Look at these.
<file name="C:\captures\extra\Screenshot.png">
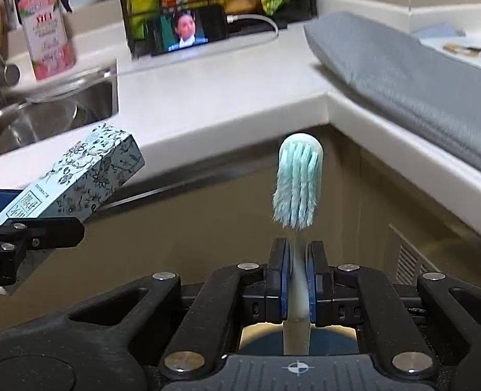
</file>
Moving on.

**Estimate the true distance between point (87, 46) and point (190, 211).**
59.7 cm

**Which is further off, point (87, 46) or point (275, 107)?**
point (87, 46)

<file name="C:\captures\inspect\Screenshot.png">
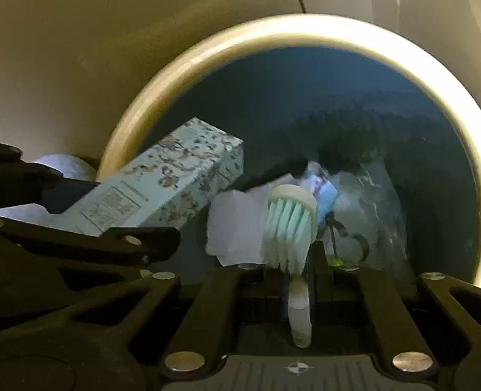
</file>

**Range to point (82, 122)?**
29.5 cm

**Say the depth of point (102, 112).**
29.7 cm

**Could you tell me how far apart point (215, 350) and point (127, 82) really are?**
25.9 cm

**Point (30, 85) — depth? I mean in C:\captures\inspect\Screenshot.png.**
23.2 cm

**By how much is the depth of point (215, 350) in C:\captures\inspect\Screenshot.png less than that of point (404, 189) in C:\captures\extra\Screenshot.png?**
29.7 cm

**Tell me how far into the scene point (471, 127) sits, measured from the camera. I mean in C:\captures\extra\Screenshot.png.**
25.7 cm

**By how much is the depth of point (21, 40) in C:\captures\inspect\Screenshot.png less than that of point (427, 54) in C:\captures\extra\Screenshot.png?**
24.2 cm

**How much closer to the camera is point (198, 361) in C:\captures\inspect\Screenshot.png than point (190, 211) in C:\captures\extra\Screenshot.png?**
37.1 cm

